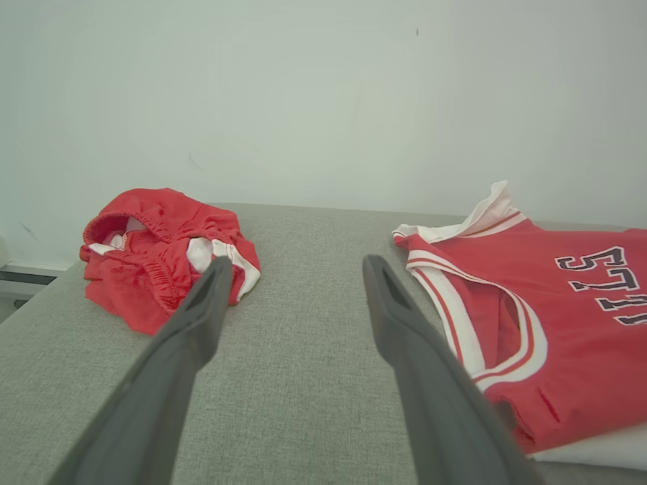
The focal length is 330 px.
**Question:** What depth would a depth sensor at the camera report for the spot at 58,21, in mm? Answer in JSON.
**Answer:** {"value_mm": 537}

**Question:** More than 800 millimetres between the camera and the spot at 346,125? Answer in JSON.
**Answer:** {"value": false}

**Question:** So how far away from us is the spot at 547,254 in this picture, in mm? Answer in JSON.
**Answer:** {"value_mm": 346}

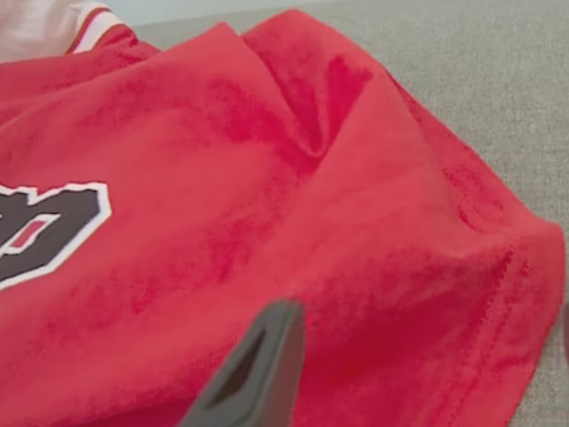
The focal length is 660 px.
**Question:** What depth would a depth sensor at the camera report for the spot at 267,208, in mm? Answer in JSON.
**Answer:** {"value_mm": 198}

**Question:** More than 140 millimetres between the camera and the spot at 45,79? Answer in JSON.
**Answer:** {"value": true}

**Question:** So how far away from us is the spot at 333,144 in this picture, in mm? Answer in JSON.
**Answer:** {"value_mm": 215}

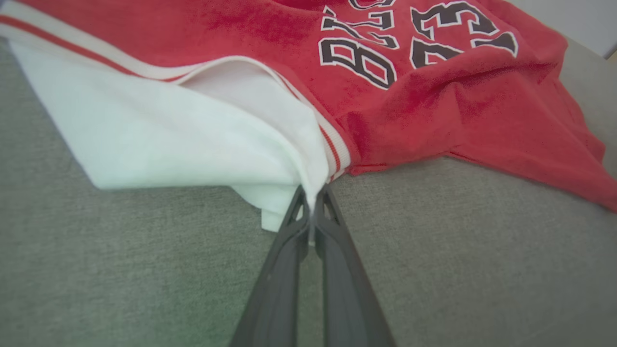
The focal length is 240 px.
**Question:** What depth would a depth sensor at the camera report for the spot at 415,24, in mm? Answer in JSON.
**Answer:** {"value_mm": 195}

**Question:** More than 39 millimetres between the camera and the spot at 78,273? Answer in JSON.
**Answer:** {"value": true}

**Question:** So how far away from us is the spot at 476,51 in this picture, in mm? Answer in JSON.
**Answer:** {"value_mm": 150}

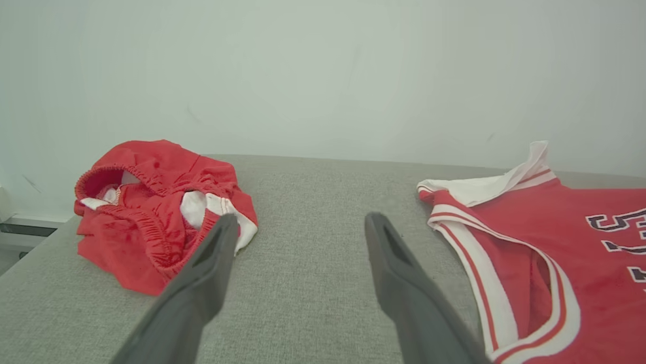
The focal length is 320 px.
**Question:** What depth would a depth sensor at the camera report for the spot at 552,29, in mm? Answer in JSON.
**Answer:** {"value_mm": 553}

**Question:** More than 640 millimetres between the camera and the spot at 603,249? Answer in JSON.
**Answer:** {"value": false}

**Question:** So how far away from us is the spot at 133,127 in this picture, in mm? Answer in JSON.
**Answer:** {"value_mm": 648}

